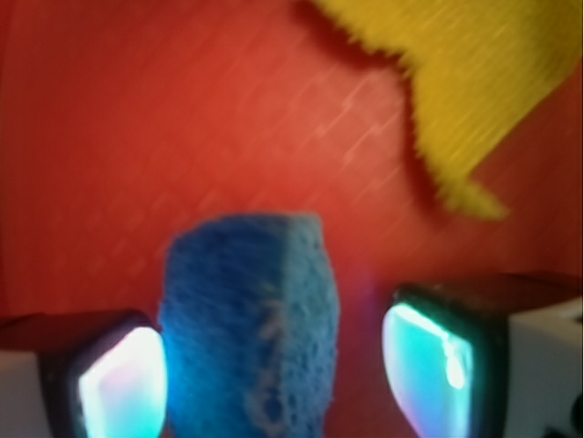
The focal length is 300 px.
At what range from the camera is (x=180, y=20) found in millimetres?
72

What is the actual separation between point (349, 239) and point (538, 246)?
4.8 centimetres

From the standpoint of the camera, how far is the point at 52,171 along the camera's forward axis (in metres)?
0.076

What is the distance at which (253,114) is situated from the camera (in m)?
0.073

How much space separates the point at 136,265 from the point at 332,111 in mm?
63

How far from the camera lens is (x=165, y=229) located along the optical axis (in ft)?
0.250

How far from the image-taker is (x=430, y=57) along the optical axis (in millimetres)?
67

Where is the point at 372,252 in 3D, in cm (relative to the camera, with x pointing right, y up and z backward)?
(2.3, -0.7, -7.4)

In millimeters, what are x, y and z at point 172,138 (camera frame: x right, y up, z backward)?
(-26, 21, -74)

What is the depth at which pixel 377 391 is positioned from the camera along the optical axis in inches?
3.04

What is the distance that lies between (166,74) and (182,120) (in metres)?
0.012

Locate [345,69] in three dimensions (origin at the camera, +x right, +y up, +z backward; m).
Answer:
(0.016, 0.037, -0.070)

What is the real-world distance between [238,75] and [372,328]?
0.071 m

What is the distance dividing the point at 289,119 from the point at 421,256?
0.046 m

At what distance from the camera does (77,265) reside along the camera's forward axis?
0.258ft

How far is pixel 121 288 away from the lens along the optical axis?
0.078 metres

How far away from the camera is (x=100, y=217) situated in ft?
0.253
